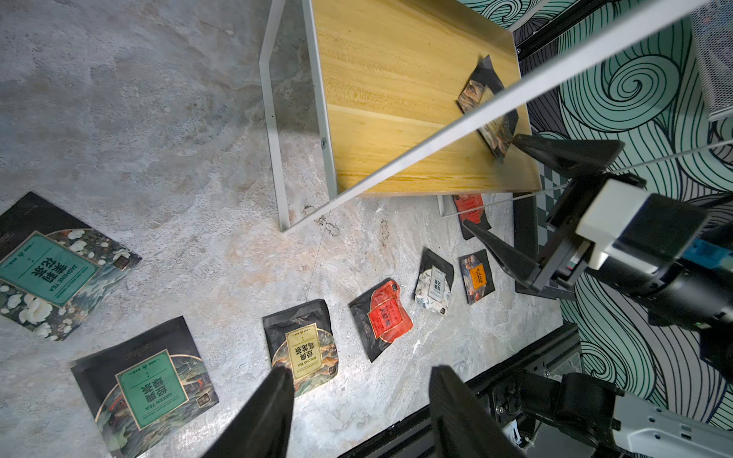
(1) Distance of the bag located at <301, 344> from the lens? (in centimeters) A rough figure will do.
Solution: 30 cm.
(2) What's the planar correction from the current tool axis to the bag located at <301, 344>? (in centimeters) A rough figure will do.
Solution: Left 7 cm; down 16 cm.
